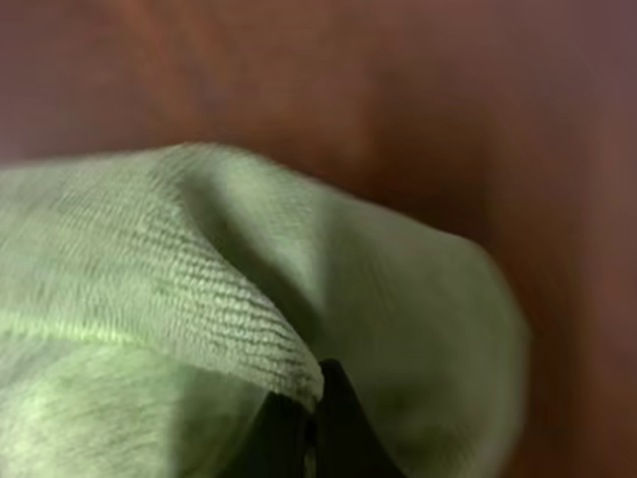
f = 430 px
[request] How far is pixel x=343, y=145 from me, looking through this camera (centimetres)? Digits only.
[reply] 16.1
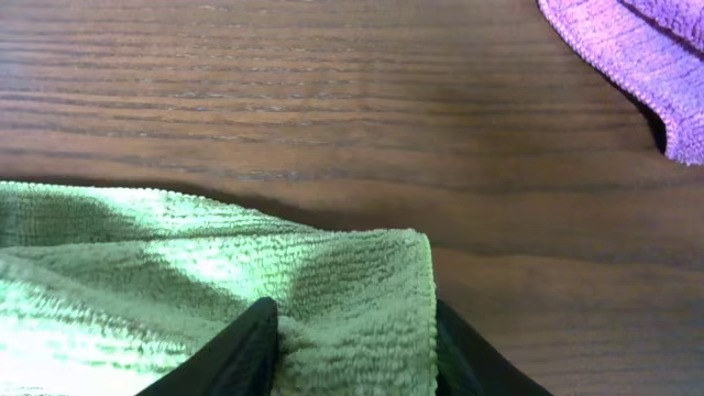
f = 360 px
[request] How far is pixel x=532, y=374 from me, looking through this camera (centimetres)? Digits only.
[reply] 13.1
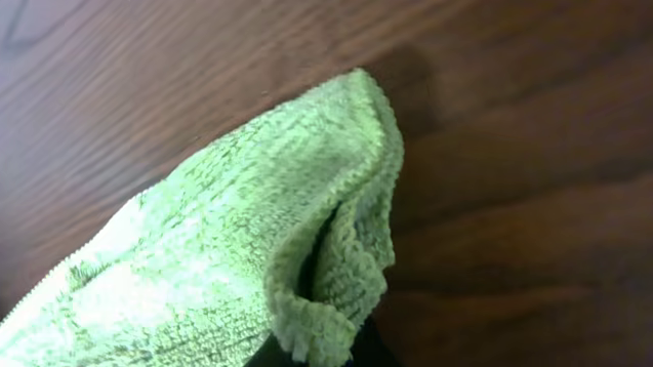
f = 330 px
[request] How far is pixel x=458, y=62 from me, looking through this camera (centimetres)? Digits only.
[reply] 9.1
